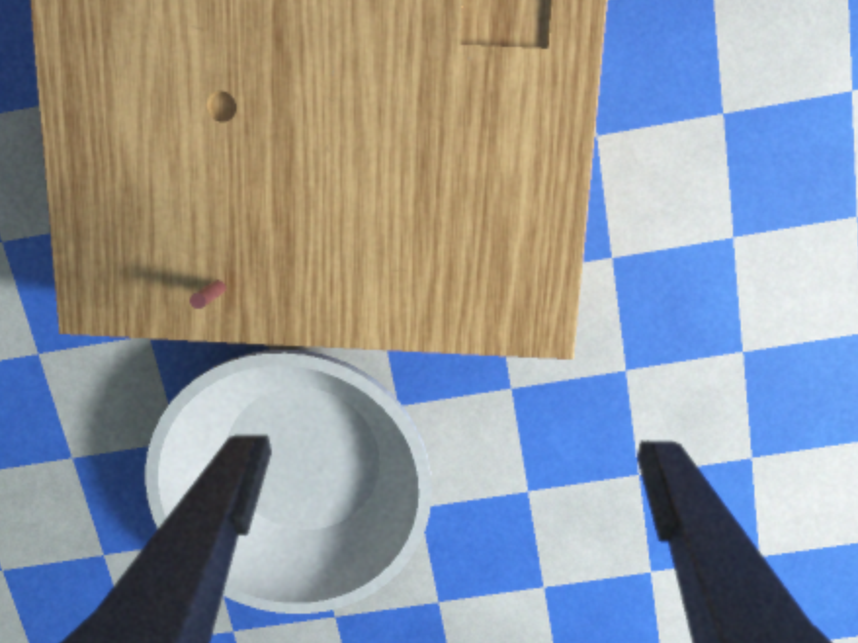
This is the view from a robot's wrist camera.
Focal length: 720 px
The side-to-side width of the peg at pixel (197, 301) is 0.4 centimeters.
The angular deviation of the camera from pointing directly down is 16 deg.
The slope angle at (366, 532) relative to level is 40 deg.
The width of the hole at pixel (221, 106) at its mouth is 0.8 centimeters.
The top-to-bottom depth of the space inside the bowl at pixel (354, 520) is 2.1 centimeters.
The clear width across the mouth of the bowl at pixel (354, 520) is 8.5 centimeters.
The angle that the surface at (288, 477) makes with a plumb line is 90 deg.
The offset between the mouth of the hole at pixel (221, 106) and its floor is 0.4 centimeters.
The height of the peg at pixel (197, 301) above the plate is 1.6 centimeters.
